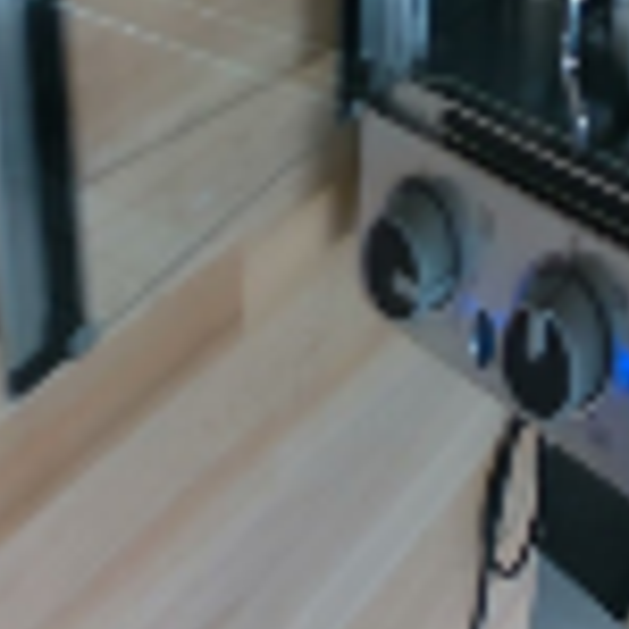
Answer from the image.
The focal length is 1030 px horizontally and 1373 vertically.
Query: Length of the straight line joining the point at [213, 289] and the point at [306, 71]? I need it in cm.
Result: ~7.7 centimetres.
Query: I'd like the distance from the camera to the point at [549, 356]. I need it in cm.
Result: ~37.4 centimetres.
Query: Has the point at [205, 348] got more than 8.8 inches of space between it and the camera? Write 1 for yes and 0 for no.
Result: 1
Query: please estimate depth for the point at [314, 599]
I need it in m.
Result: ~0.553 metres.
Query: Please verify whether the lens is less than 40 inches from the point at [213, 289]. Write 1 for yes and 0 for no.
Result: 1
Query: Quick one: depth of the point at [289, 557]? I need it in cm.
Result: ~52.3 centimetres.
